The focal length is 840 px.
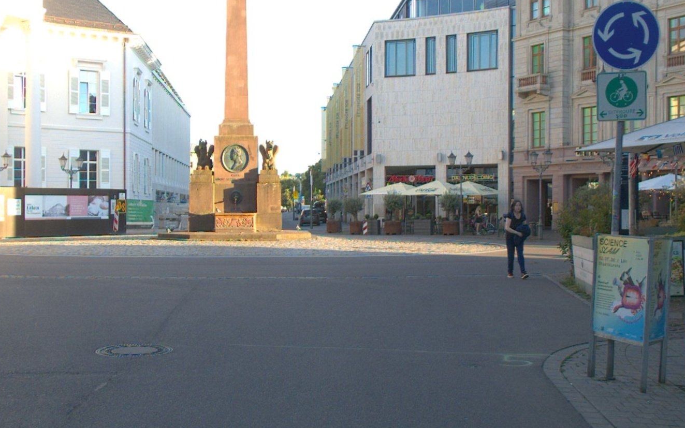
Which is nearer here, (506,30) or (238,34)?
(238,34)

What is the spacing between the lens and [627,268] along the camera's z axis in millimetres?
13902

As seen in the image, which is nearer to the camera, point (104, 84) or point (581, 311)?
point (581, 311)

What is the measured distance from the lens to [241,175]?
3286cm

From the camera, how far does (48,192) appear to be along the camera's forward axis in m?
44.7

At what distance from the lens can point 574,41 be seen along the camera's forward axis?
5155 centimetres

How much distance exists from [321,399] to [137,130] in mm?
57915

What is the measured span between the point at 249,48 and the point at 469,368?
1078 inches

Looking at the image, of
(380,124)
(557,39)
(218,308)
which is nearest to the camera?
(218,308)

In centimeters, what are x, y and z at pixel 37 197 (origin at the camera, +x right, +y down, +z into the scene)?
(-1644, -84, 4419)

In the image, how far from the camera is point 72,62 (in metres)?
56.0

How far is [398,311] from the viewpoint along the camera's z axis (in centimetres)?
1225

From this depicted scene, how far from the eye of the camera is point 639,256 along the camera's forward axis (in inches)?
551

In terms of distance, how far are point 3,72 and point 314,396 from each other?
51034mm

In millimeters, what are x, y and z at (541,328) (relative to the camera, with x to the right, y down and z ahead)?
(2520, 1386, 10818)

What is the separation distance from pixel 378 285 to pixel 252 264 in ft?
17.9

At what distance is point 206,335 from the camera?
376 inches

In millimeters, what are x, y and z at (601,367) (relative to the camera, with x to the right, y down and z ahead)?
(2490, 1405, 8232)

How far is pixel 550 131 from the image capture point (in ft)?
173

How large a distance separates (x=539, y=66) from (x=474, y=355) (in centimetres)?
4735

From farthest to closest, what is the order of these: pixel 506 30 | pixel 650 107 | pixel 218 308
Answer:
pixel 506 30 → pixel 218 308 → pixel 650 107

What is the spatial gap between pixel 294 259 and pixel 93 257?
5.61m

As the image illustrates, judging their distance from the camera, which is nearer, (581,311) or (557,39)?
(581,311)
